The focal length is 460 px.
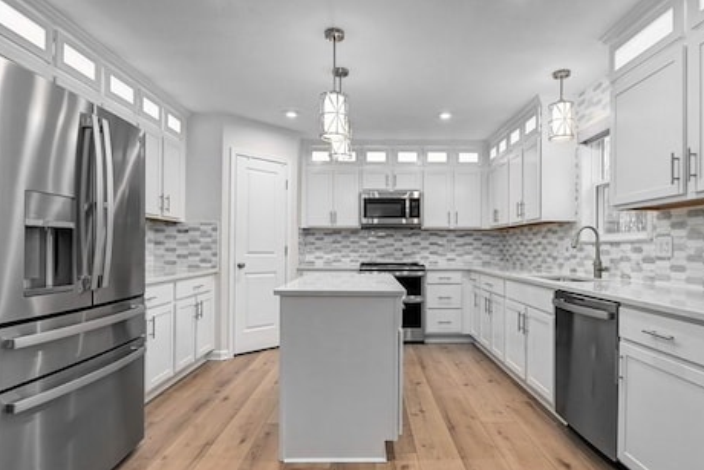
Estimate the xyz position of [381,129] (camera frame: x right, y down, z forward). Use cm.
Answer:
(34, -118, 522)

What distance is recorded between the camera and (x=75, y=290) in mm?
1942

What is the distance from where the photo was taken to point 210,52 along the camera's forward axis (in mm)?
3282

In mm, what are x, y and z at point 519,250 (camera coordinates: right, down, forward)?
(1896, 175, 5165)

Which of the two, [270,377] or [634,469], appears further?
[270,377]

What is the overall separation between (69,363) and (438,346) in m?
3.96

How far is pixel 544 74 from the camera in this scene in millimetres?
3502

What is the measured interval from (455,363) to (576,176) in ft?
6.64

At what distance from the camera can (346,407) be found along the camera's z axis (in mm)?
2381

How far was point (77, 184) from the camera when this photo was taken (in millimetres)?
1946

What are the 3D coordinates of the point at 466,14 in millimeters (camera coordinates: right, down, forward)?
(652, -1252, 2651)

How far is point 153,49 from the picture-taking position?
327cm

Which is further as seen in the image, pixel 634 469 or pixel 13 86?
pixel 634 469

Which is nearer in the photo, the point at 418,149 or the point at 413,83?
the point at 413,83

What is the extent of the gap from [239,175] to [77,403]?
318cm

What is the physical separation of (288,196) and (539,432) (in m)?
3.58

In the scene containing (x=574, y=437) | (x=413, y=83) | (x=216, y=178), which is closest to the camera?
(x=574, y=437)

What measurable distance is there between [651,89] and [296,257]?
3916 millimetres

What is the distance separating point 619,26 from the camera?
266 centimetres

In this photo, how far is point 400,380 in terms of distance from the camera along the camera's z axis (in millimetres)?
2428

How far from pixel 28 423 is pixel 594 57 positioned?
3728 mm

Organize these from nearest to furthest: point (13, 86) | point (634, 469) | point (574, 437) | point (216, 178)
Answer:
point (13, 86)
point (634, 469)
point (574, 437)
point (216, 178)

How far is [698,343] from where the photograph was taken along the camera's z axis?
5.25 feet
